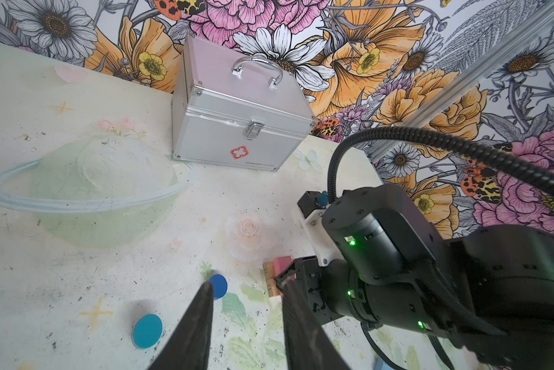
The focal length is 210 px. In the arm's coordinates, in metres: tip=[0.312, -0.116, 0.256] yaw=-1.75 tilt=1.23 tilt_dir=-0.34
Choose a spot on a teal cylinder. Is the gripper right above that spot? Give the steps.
Teal cylinder: at (147, 330)
Going straight down, the gripper lands at: (160, 348)
Offset right in the image ≈ -0.023 m
Offset up in the image ≈ 0.012 m
Image right, in the arm's axes = (cos(yaw), sin(yaw)) = (cos(-1.75), sin(-1.75)) = (-0.178, -0.984)
Image up, in the arm's axes = (-sin(yaw), cos(yaw)) = (0.984, -0.178)
Move = offset right * image right + offset up * image up = -0.023 * (-0.178, -0.984) + 0.012 * (0.984, -0.178) = (0.016, 0.020) m
New position = tip + move = (0.312, -0.116) + (0.016, 0.020) = (0.328, -0.096) m
Distance to move = sqrt(0.016^2 + 0.020^2) = 0.026 m
Lined up (within 0.02 m)? 0.026 >= 0.02, so no
